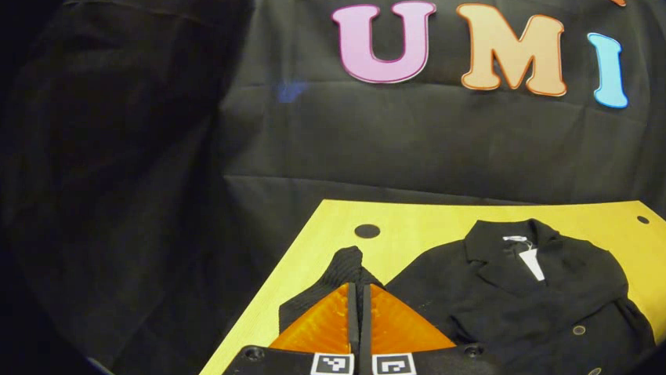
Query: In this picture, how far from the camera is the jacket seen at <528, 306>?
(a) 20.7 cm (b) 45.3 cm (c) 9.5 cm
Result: (a) 20.7 cm
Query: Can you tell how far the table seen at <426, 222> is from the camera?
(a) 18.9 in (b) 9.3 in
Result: (a) 18.9 in
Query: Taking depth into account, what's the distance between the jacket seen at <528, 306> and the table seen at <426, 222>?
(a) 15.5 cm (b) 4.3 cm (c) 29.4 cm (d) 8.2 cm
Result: (c) 29.4 cm
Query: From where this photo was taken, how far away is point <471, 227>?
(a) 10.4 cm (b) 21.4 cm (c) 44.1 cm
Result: (c) 44.1 cm
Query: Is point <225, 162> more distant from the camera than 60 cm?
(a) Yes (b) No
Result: (a) Yes
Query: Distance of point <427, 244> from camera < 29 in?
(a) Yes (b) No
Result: (a) Yes
